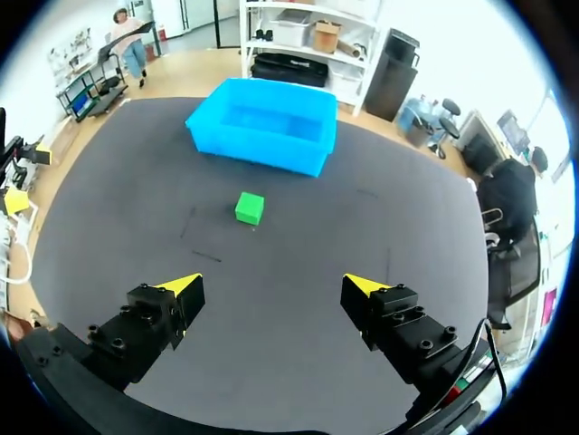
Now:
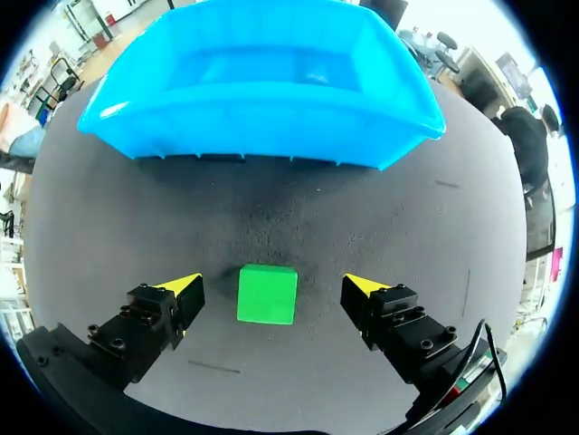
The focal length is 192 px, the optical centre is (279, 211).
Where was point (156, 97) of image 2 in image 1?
[229, 127]
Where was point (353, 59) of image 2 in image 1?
[321, 124]
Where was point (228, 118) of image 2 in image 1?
[251, 142]
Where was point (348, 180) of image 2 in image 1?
[297, 179]
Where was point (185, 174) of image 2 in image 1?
[224, 164]
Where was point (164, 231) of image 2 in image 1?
[207, 184]
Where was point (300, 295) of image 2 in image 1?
[263, 220]
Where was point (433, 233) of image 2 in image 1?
[347, 212]
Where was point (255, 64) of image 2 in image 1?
[268, 122]
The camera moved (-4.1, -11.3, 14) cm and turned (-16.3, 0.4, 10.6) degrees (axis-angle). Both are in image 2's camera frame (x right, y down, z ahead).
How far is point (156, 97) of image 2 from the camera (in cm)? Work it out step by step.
Match in image 1: (229, 127)
Lens distortion: too large to triangulate
Depth by eye ≈ 6.3 cm
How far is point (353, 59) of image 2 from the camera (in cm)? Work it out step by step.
Match in image 1: (321, 124)
Lens distortion: too large to triangulate
Depth by eye ≈ 15.1 cm
